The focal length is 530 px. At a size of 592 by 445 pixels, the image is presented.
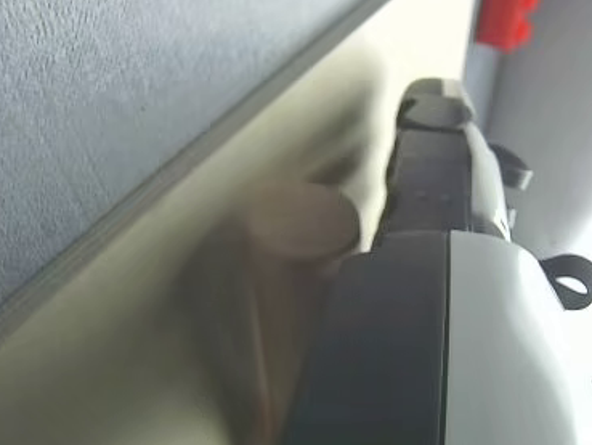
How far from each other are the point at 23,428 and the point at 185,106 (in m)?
0.070

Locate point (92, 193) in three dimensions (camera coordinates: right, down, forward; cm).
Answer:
(-3.7, -0.5, 10.2)

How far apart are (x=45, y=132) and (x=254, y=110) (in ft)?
0.167

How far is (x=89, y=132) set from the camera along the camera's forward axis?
9.8 cm

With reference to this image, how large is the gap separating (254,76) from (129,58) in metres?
0.037

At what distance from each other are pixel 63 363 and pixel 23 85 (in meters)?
0.051

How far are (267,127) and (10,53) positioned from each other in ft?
0.201

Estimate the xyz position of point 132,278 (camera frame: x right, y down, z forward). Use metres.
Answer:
(-0.033, 0.012, 0.111)

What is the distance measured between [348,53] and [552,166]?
242 mm

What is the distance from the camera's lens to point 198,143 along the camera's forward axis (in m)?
0.121

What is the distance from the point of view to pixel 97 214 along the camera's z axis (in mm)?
105

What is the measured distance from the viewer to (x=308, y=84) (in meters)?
0.143

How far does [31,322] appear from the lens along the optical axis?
0.094m

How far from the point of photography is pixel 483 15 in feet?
0.847

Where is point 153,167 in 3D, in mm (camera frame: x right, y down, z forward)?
(-29, -11, 112)

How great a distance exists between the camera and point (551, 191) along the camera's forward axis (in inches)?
13.93

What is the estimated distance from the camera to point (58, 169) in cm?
9.5

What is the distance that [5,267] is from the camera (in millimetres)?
92
